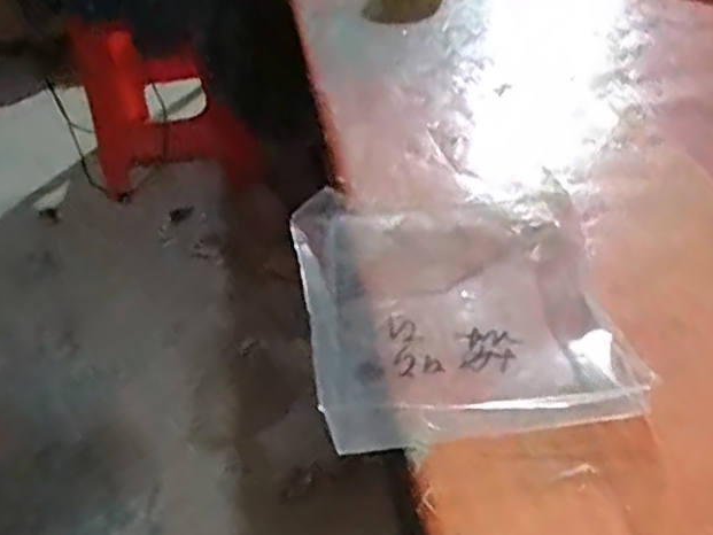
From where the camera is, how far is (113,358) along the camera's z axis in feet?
5.517

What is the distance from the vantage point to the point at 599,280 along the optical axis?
51.8 centimetres

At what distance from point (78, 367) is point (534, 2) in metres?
1.171

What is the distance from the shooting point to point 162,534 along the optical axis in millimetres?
1309

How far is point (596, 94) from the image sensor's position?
2.385 ft

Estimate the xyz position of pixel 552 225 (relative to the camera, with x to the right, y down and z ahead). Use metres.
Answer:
(0.130, -0.028, 0.553)

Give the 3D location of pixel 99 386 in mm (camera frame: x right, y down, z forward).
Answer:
(-514, 238, 1699)

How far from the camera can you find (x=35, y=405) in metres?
1.672

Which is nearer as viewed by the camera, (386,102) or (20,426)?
(386,102)

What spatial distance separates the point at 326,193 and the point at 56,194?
1.665 meters

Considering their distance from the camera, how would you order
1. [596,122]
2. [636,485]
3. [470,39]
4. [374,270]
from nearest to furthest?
[636,485] < [374,270] < [596,122] < [470,39]

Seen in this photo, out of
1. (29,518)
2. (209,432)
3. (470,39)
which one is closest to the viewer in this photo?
(470,39)

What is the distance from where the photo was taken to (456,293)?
0.521 m

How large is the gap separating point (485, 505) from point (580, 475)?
0.164 feet

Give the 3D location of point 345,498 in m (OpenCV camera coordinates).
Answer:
(-0.017, 0.349, 1.269)

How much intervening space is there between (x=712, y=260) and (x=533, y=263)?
0.375 ft

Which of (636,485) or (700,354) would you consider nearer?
(636,485)

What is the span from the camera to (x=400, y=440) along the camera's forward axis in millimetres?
432

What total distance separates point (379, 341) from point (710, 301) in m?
0.201

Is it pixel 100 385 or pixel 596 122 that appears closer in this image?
pixel 596 122

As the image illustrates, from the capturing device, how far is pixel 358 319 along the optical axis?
0.506 metres

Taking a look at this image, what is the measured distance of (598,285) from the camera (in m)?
0.513

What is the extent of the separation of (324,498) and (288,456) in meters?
0.092
